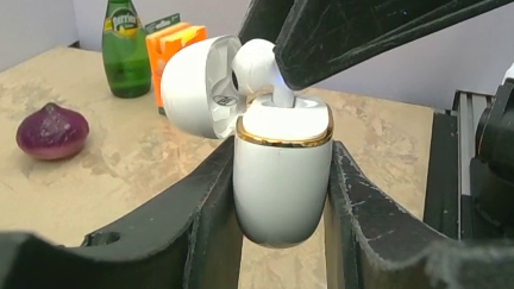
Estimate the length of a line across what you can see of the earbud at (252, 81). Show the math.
Actual span ≈ 1.2 cm
Edges: (236, 88), (279, 70)
Span in pixels = √((279 − 236)² + (88 − 70)²) = 47 px
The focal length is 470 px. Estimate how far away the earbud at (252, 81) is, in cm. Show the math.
Depth = focal length × actual span ÷ span in pixels = 470 × 1.2 ÷ 47 = 12.0 cm
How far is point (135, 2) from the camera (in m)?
0.857
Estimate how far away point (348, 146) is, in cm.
61.1
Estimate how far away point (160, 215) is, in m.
0.086
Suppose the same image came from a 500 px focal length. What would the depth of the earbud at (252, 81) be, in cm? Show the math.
Depth = focal length × actual span ÷ span in pixels = 500 × 1.2 ÷ 47 = 12.8 cm
